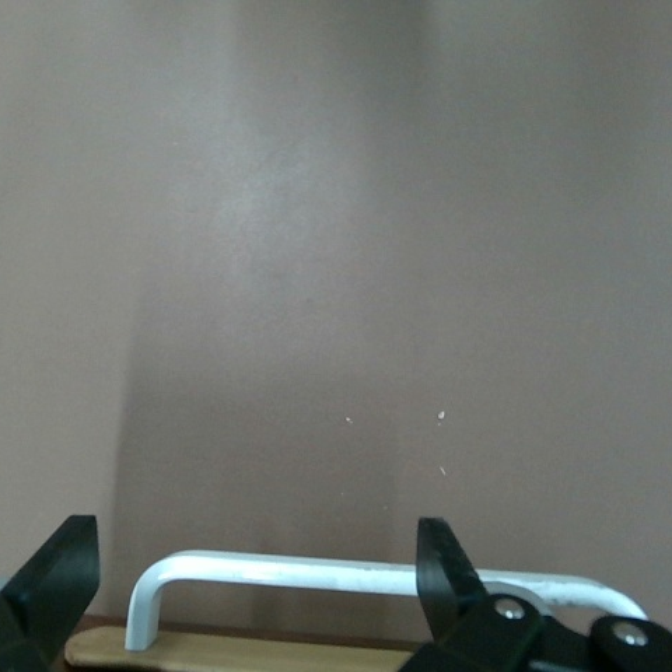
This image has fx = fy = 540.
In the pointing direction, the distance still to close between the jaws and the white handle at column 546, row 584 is 0.009 m.
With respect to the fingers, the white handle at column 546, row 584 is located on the right.
